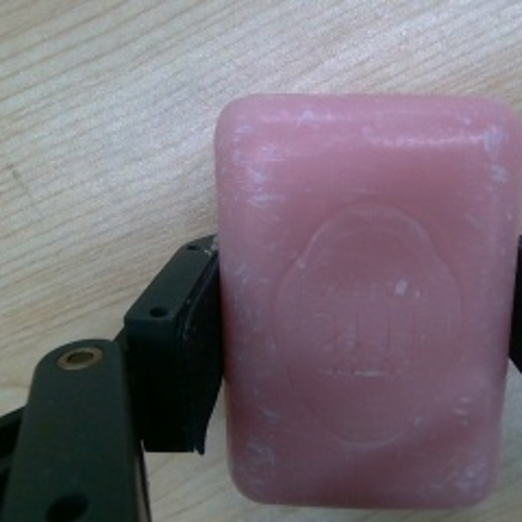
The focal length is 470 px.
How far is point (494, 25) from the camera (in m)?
0.10
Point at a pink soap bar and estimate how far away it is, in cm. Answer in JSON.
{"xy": [368, 181], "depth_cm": 7.3}
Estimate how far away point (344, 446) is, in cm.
8.2
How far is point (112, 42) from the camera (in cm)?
10.3
